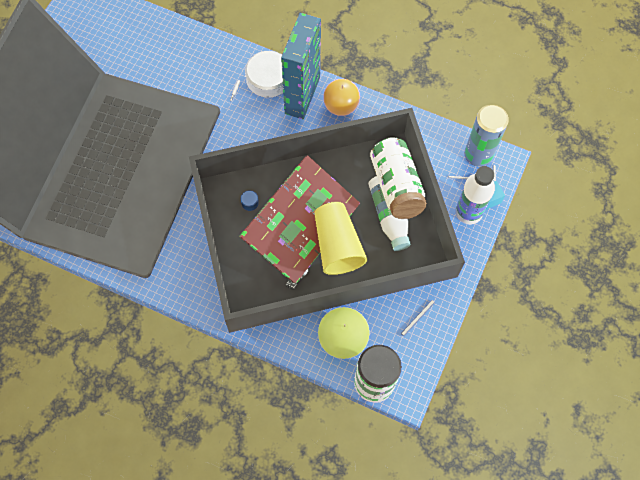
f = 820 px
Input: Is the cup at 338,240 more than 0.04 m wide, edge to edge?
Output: yep
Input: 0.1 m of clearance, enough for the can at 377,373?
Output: yep
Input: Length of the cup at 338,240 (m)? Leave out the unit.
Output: 0.12
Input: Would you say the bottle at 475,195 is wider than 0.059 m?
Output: nope
